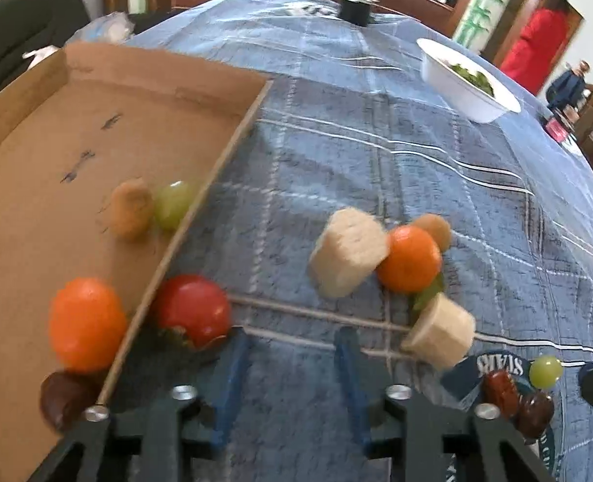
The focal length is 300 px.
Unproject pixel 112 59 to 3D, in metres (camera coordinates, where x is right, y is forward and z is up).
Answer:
(-0.148, 0.180, 0.152)

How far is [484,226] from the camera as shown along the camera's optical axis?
0.660ft

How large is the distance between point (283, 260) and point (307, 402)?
6.9cm

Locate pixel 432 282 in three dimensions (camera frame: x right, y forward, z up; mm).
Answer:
(77, 157, -22)

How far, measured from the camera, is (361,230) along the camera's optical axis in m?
0.13

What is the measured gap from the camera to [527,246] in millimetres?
207

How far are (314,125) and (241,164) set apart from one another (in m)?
0.07

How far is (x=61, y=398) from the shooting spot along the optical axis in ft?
0.24

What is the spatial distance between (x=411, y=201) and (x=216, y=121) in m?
0.14

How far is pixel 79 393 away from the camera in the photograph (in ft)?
0.25

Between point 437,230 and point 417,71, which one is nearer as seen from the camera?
point 437,230

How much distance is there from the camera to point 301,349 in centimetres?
12.8

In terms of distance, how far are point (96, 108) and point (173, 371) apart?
200 millimetres

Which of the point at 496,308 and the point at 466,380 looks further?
the point at 496,308

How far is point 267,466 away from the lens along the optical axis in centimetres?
9.7

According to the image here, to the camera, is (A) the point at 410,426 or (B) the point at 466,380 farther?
(B) the point at 466,380

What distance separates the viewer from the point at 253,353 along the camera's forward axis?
0.12 meters

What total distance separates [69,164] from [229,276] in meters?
0.13

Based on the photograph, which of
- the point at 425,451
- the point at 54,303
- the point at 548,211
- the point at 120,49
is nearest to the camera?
the point at 425,451

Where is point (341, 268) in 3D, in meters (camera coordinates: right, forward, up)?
(0.019, 0.129, -0.012)

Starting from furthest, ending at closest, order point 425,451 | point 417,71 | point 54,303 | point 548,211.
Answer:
point 417,71, point 548,211, point 54,303, point 425,451

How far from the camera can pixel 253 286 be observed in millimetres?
140

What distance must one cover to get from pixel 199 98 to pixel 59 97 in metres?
0.14
